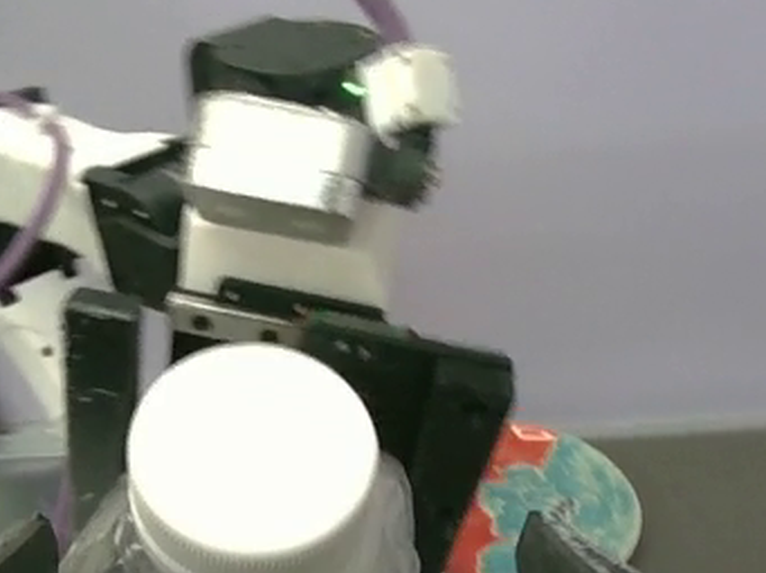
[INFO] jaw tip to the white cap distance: 1.8 cm
